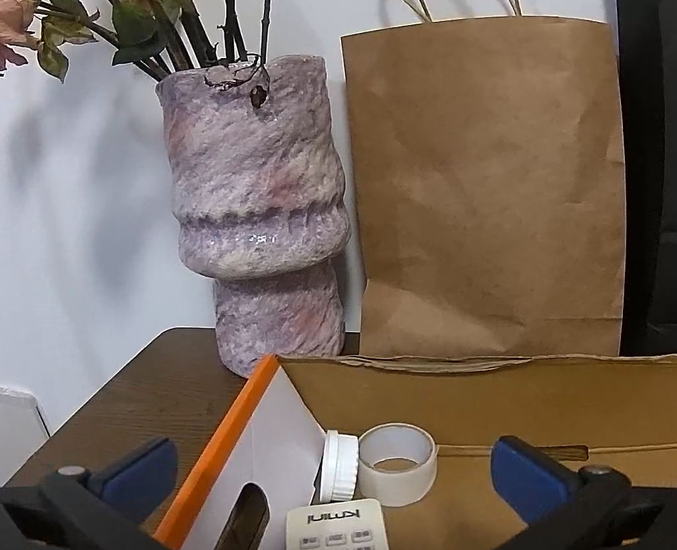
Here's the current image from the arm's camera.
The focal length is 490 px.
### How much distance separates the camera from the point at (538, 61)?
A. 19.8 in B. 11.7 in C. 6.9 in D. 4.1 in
B

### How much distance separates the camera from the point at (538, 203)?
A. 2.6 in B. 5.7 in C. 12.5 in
C

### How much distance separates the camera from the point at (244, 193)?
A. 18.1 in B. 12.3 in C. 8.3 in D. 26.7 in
B

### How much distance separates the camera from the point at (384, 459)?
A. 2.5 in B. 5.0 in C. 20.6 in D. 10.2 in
D

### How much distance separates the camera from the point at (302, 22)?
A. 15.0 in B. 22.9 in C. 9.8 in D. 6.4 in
A

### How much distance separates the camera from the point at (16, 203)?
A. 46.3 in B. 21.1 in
B

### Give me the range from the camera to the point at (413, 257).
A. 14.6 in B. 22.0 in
A

